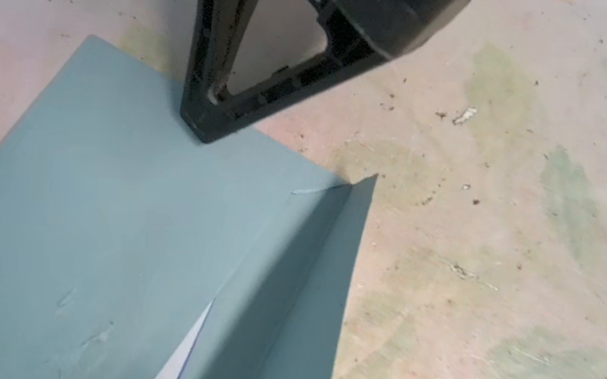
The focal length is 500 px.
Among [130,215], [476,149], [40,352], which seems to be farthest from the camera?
[476,149]

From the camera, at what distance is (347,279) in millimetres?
163

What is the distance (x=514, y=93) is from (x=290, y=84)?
0.112 m

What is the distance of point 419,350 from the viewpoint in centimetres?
16.8

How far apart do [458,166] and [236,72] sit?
0.296 ft

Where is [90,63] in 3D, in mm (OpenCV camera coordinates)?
(-81, -43, 181)

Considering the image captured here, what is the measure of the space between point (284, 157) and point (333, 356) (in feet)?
0.221

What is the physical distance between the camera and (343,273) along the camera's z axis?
0.540 ft

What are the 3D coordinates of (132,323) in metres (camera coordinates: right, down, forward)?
(-0.054, 0.039, 0.151)

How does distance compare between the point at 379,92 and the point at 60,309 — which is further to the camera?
the point at 379,92

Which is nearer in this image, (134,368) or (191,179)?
(134,368)

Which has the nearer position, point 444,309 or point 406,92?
point 444,309

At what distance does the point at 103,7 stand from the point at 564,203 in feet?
0.620

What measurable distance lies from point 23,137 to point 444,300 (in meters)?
0.154

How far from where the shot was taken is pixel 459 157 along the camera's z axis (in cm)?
19.9

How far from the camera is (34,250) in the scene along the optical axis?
15.2cm

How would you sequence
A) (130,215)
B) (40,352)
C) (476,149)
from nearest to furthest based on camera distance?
(40,352), (130,215), (476,149)

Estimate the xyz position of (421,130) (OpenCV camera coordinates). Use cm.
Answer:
(4.3, -2.0, 19.9)

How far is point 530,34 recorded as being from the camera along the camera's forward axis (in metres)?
0.229

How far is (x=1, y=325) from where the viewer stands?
14.2 centimetres

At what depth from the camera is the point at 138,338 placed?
0.490 feet

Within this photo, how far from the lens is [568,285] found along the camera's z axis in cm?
18.8

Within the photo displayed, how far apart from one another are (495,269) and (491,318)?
0.055ft
